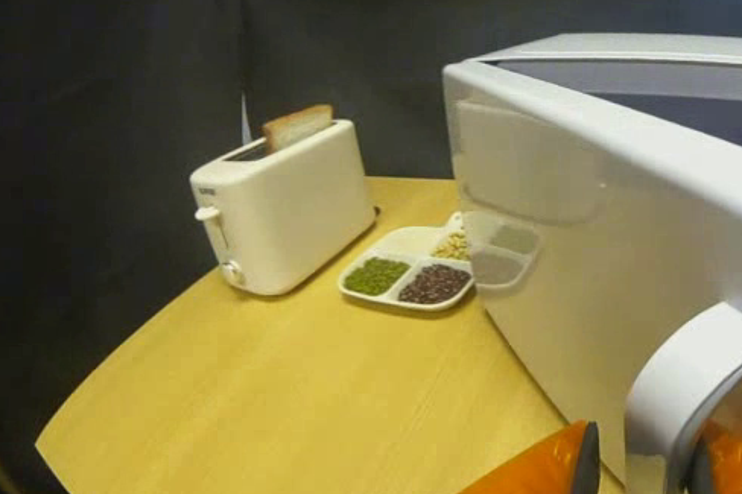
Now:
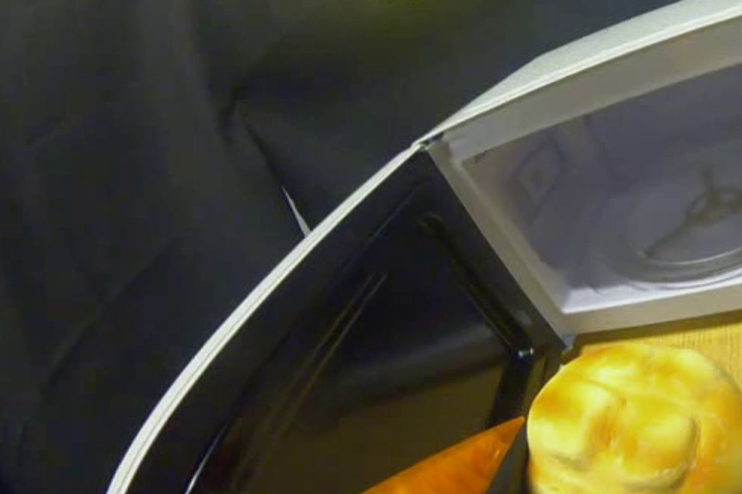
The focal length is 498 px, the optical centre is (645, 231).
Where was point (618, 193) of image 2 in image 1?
hidden
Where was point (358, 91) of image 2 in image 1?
[367, 4]
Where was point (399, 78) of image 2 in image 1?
[413, 6]
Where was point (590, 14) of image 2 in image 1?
[619, 16]
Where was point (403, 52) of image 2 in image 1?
out of view
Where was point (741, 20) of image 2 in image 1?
out of view
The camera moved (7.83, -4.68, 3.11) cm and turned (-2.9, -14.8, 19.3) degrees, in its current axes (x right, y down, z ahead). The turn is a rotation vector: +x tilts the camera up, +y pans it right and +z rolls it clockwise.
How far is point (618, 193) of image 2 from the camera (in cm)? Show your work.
In image 1: hidden, so can't triangulate
Depth by eye ~ 54.8 cm
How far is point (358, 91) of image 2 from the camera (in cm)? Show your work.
In image 1: (367, 4)
Lens distortion: too large to triangulate
Depth by eye ~ 69.1 cm
